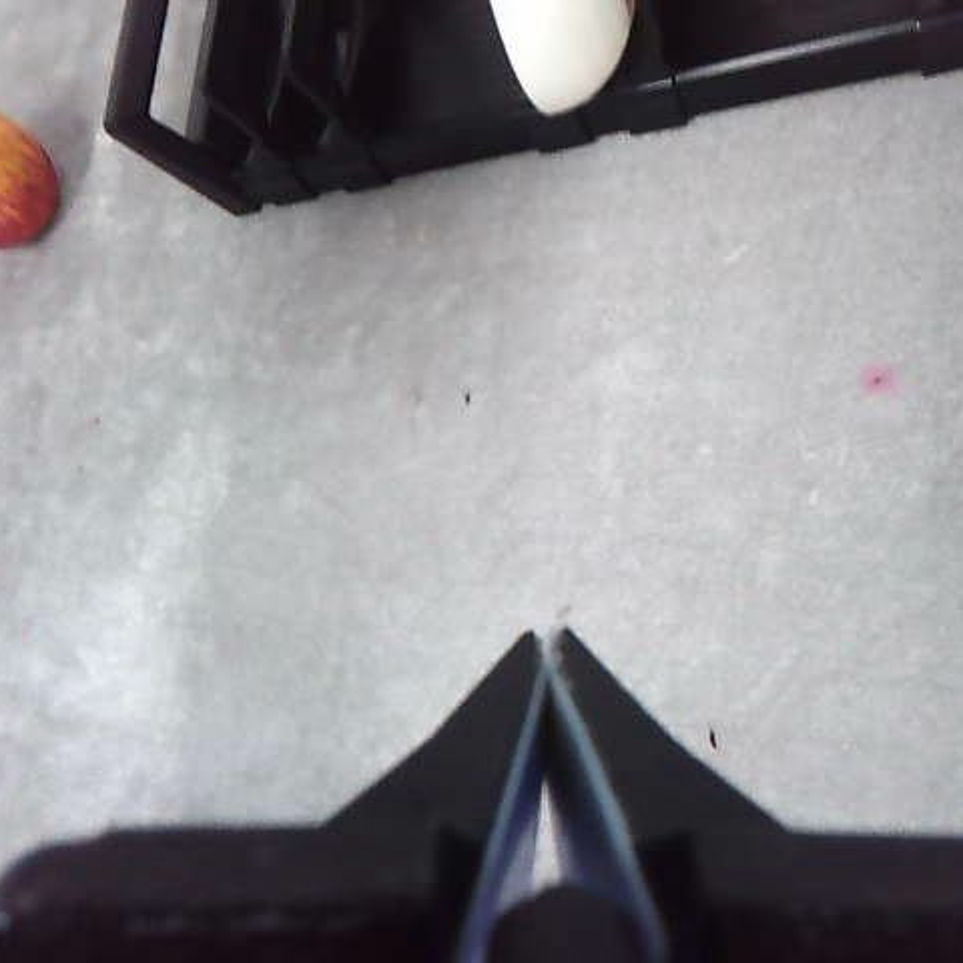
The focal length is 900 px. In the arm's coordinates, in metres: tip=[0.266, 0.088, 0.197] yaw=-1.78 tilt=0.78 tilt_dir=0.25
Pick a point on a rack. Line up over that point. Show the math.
Rack: pixel (394, 99)
Going straight down, the gripper lands at: (779, 720)
Error right in the image ≈ -0.151 m
Error up in the image ≈ 0.279 m
Image right, in the arm's axes = (cos(yaw), sin(yaw)) = (cos(-1.78), sin(-1.78)) = (-0.208, -0.978)
Image up, in the arm's axes = (-sin(yaw), cos(yaw)) = (0.978, -0.208)
Move = error right * image right + error up * image up = -0.151 * (-0.208, -0.978) + 0.279 * (0.978, -0.208) = (0.304, 0.090) m
Target = tip + move = (0.266, 0.088) + (0.304, 0.090) = (0.570, 0.178) m
Length of the move = sqrt(0.304^2 + 0.090^2) = 0.317 m
Lined up to begin with (within 0.02 m)? 0.317 >= 0.02, so no
